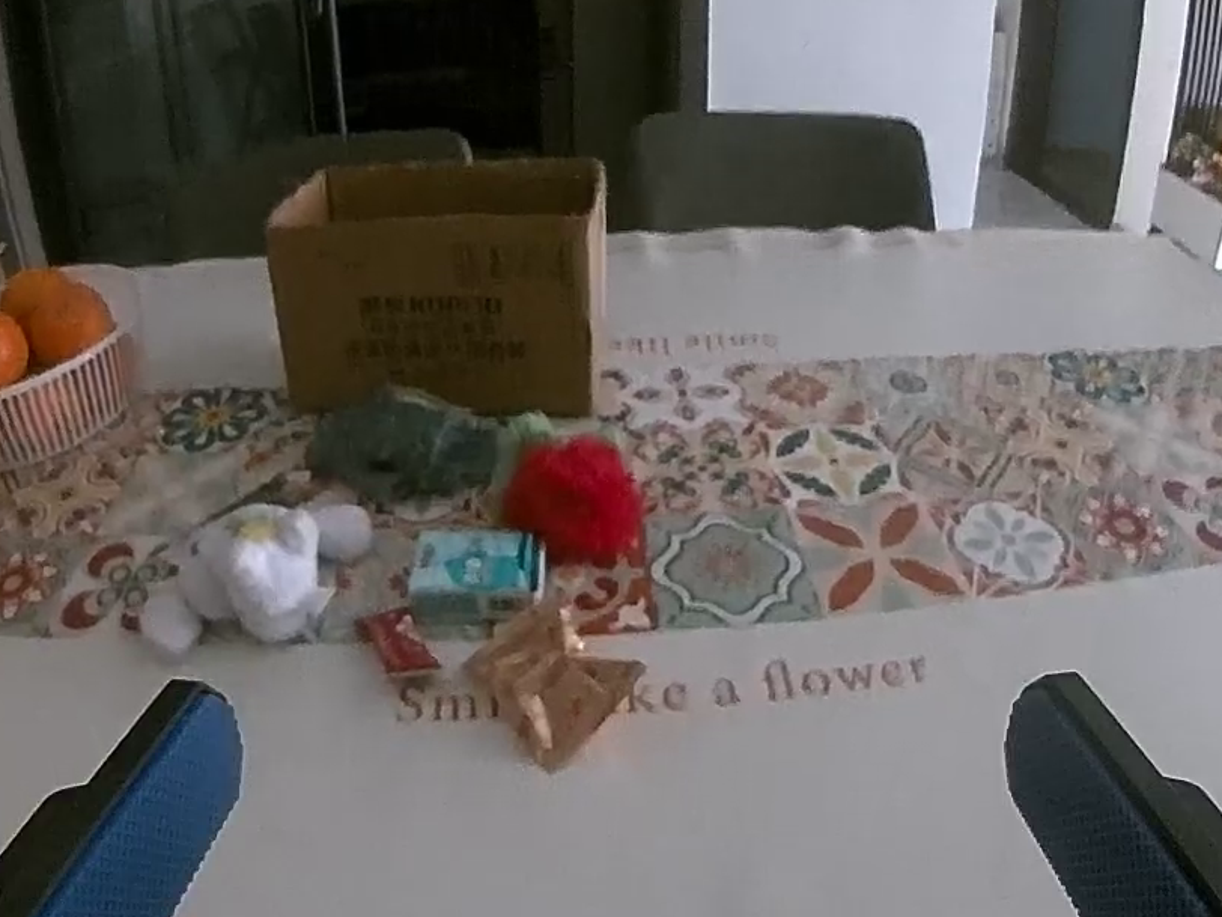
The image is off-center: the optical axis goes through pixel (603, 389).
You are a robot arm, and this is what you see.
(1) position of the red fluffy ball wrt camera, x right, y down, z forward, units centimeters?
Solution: -2.6, 4.3, 52.2
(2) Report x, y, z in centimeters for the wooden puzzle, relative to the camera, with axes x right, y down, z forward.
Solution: -3.1, 13.5, 43.0
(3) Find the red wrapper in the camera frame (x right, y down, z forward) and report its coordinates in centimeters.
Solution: -11.6, 11.8, 46.7
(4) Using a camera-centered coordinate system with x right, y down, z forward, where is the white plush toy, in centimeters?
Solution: -18.7, 8.4, 45.0
